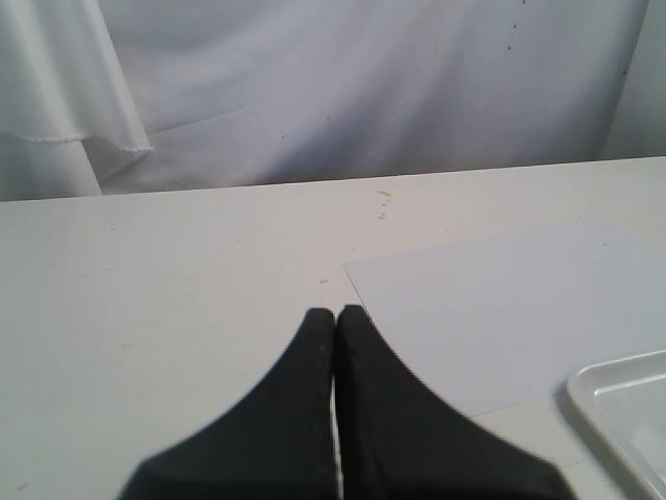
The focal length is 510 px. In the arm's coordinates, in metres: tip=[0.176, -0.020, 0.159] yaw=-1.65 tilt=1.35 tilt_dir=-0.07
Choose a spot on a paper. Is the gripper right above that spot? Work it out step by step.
Paper: at (491, 318)
Going straight down, the gripper lands: below the picture
Gap right in the picture ≈ 0.126 m
Gap up in the picture ≈ 0.241 m
Picture right, in the arm's axes = (cos(yaw), sin(yaw)) = (cos(-1.65), sin(-1.65)) = (-0.079, -0.997)
Picture up, in the arm's axes = (-sin(yaw), cos(yaw)) = (0.997, -0.079)
Move = gap right * picture right + gap up * picture up = 0.126 * (-0.079, -0.997) + 0.241 * (0.997, -0.079) = (0.230, -0.145) m
New position = tip + move = (0.176, -0.020) + (0.230, -0.145) = (0.406, -0.165) m
Length of the move = sqrt(0.230^2 + (-0.145)^2) = 0.272 m
Lined up (within 0.02 m)? 0.272 >= 0.02, so no
